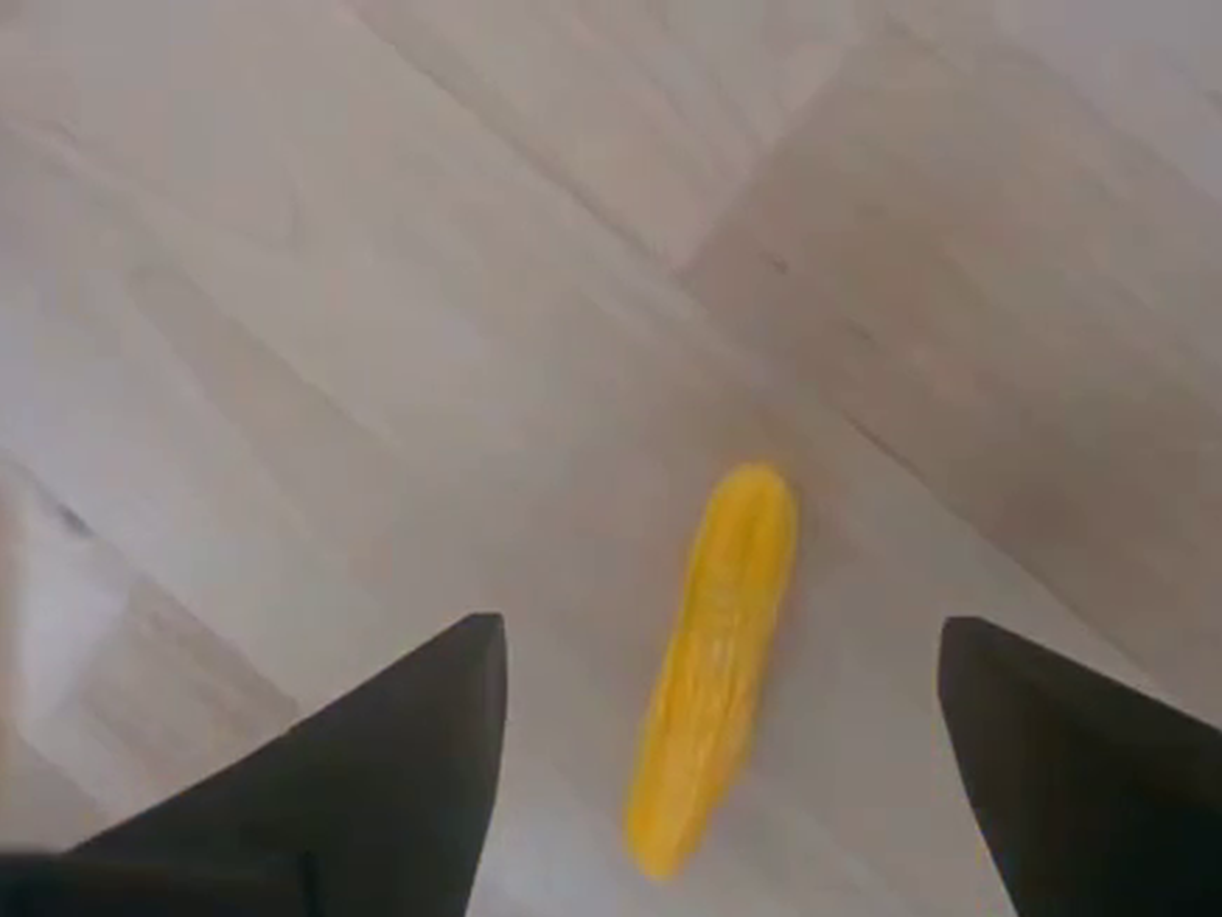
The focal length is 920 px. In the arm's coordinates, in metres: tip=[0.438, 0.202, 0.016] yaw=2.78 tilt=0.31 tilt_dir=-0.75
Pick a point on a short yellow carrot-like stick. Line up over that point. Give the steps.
Short yellow carrot-like stick: at (713, 674)
Going straight down, the gripper lands at: (755, 640)
Error right in the picture ≈ -0.005 m
Error up in the picture ≈ -0.005 m
Picture right, in the arm's axes = (cos(yaw), sin(yaw)) = (cos(2.78), sin(2.78)) = (-0.935, 0.354)
Picture up, in the arm's axes = (-sin(yaw), cos(yaw)) = (-0.354, -0.935)
Move = error right × picture right + error up × picture up = -0.005 × (-0.935, 0.354) + (-0.005) × (-0.354, -0.935) = (0.006, 0.003) m
Goal = tip + move = (0.438, 0.202) + (0.006, 0.003) = (0.444, 0.205) m
Length of the move = √(0.006² + 0.003²) = 0.007 m
Lined up to begin with (within 0.02 m)? 0.007 < 0.02, so yes
